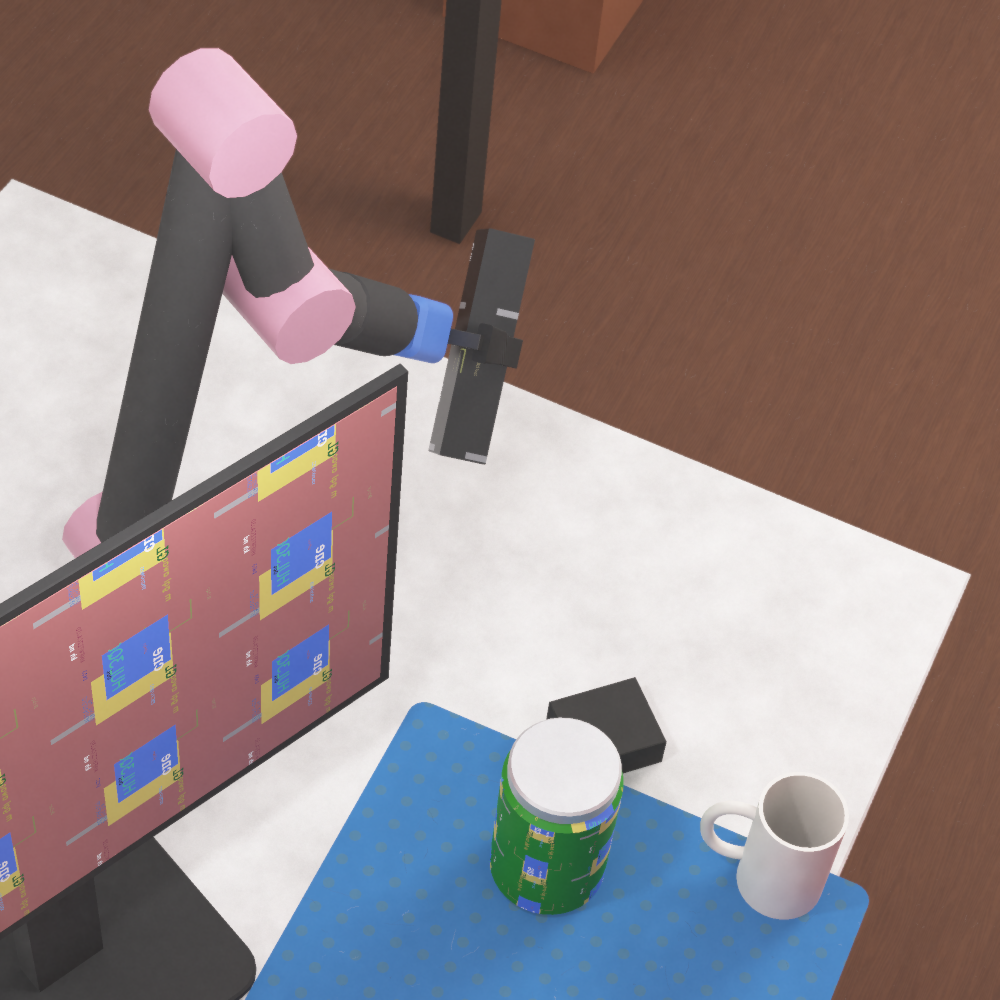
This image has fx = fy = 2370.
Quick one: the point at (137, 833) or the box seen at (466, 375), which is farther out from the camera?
The box seen at (466, 375).
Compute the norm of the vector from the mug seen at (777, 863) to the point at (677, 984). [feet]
About 0.4 ft.
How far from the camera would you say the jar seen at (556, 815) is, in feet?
About 5.4 ft.
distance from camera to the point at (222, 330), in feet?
About 6.9 ft.
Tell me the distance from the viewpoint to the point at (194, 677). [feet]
About 5.0 ft.
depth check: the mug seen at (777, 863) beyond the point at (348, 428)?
Yep.
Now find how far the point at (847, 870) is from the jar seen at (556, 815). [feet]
About 4.0 ft.
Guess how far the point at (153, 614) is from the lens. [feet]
About 4.7 ft.
